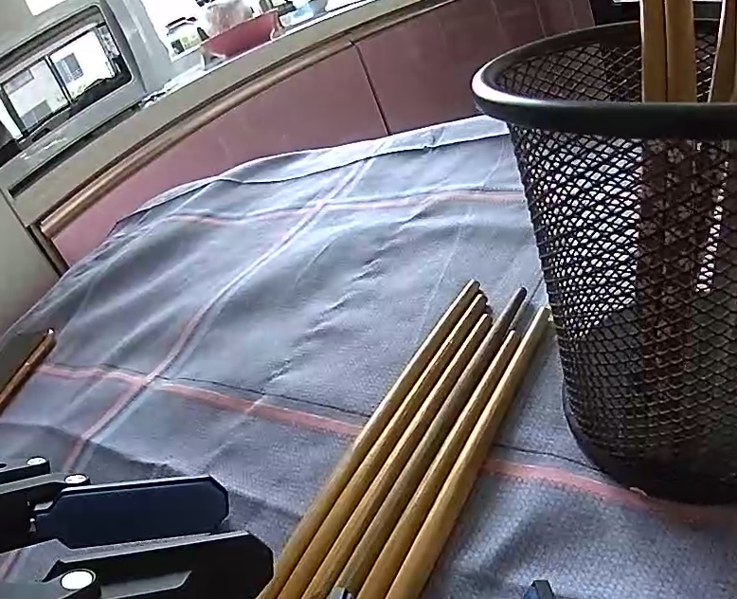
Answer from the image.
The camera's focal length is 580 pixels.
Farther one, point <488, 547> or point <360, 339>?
point <360, 339>
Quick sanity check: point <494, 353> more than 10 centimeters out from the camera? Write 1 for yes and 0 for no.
1
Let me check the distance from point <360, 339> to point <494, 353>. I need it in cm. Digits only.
5.7
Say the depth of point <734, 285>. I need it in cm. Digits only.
8.9
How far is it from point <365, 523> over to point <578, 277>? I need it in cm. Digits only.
8.5
